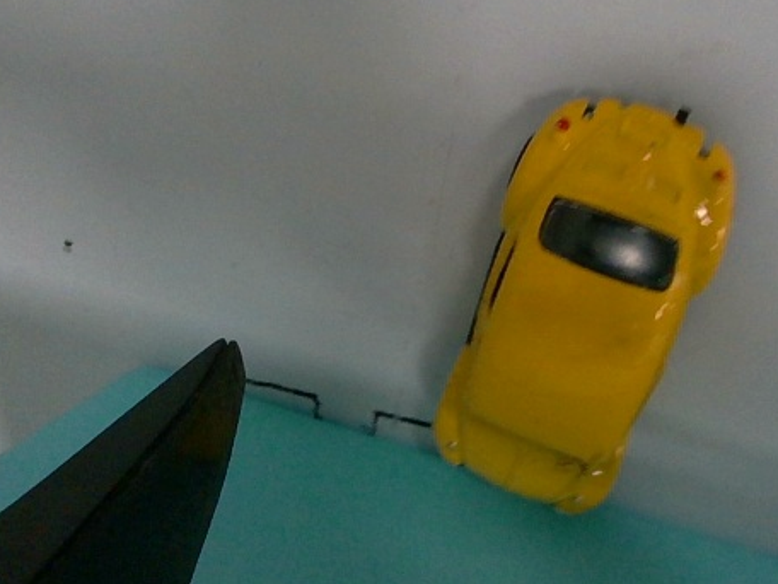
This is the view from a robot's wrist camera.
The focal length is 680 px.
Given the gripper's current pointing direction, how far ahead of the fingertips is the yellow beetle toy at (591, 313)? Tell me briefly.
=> About 0.019 m.
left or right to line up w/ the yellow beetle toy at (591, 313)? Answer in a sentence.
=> I'm going with right.
